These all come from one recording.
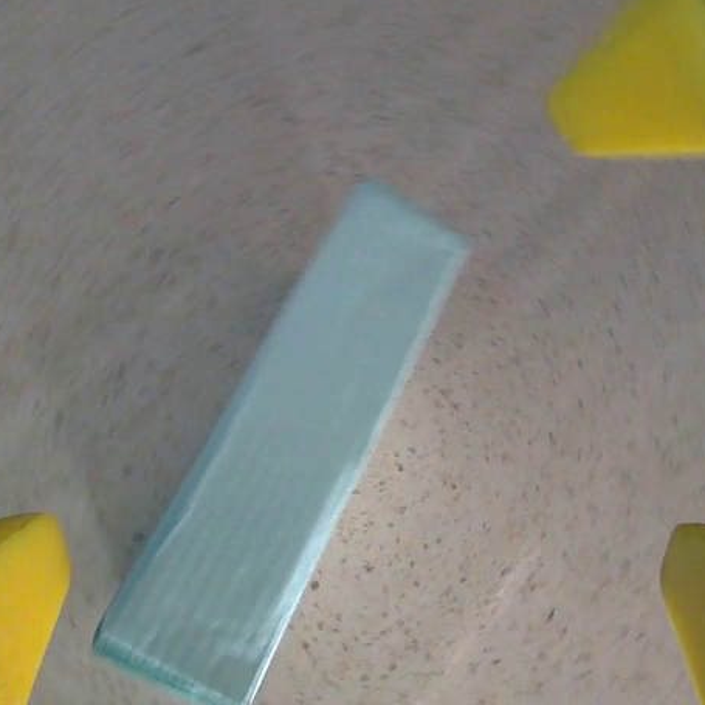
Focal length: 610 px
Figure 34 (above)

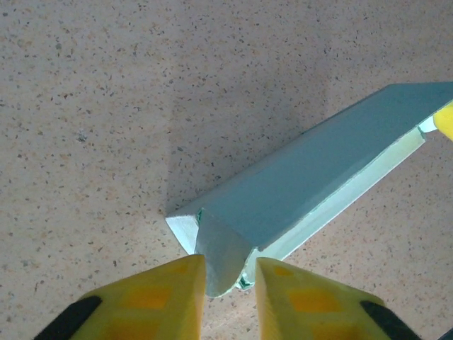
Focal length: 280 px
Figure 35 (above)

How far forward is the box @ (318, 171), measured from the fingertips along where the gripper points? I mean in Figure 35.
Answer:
About 1.3 inches.
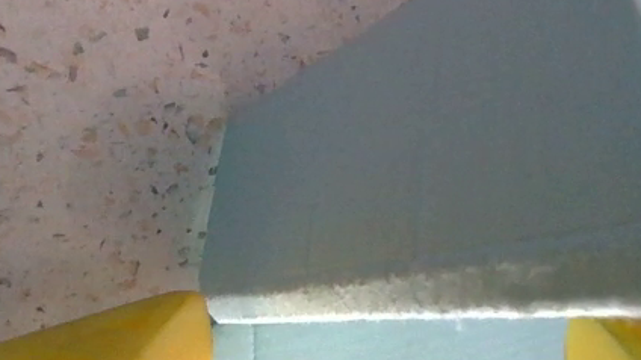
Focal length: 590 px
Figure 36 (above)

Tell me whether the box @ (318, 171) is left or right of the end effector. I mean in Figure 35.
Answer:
Right, I think.
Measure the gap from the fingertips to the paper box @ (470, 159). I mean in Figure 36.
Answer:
Approximately 1.5 inches.
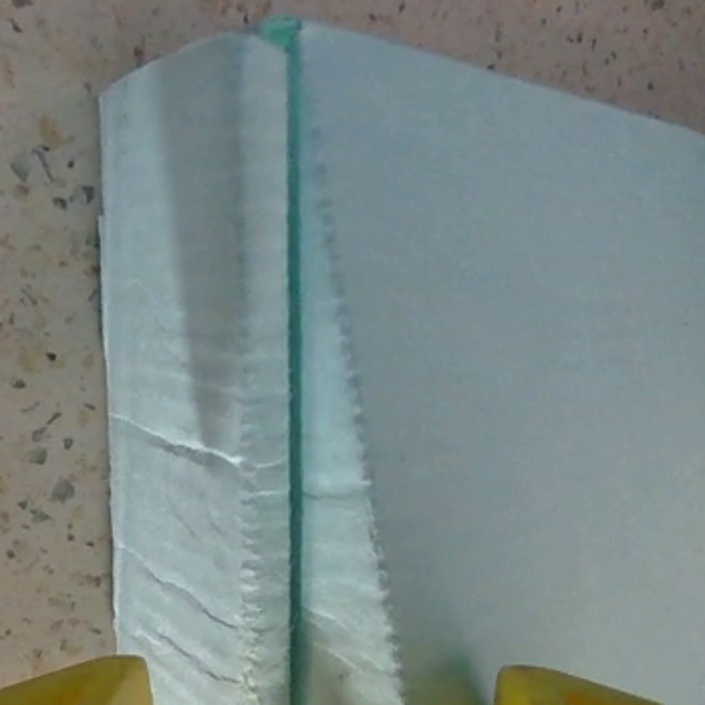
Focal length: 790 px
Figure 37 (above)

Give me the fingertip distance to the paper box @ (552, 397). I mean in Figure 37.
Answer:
roughly 2.1 inches
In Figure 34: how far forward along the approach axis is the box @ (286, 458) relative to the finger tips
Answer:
About 2.4 inches, forward only.
